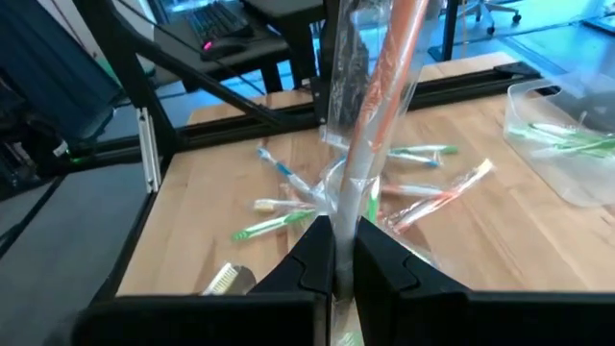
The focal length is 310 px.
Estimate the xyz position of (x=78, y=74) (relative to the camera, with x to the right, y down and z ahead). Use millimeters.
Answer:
(-1971, -821, 2566)

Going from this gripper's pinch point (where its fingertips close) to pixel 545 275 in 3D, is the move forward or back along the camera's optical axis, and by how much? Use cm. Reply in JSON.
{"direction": "forward", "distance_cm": 22.2}

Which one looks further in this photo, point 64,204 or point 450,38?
point 450,38

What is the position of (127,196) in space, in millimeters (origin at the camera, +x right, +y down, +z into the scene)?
(-1157, 149, 1912)

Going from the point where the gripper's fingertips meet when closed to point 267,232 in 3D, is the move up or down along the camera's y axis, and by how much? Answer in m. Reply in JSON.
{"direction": "down", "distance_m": 0.065}

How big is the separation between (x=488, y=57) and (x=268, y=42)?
0.558 m

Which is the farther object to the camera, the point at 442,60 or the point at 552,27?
the point at 552,27

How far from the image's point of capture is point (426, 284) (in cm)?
5.9

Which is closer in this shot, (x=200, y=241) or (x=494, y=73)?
(x=200, y=241)

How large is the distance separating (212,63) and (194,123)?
0.181 m

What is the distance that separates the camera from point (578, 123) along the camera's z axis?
19.63 inches

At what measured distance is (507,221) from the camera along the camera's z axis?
38.9 cm

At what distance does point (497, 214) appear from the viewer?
39.9cm

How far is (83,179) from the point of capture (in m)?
2.127

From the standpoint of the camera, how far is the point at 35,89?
2.117 metres

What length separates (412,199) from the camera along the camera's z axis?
0.435 meters

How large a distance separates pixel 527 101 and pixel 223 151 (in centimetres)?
57.9

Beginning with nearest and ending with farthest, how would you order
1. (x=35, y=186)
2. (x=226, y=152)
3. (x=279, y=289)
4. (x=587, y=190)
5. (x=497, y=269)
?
(x=279, y=289), (x=497, y=269), (x=587, y=190), (x=226, y=152), (x=35, y=186)

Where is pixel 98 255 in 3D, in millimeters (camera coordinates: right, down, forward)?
(-1104, 424, 1574)

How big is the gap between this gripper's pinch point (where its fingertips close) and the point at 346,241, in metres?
0.017

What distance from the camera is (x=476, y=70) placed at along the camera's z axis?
0.687 meters

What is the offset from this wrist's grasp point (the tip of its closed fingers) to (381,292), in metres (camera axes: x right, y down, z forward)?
(0.004, 0.007, -0.045)

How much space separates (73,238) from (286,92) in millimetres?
1671

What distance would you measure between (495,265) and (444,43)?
2612 mm

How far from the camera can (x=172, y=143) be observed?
2.000 feet

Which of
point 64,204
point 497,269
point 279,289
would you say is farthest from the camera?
point 64,204

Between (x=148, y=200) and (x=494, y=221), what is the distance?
0.531 meters
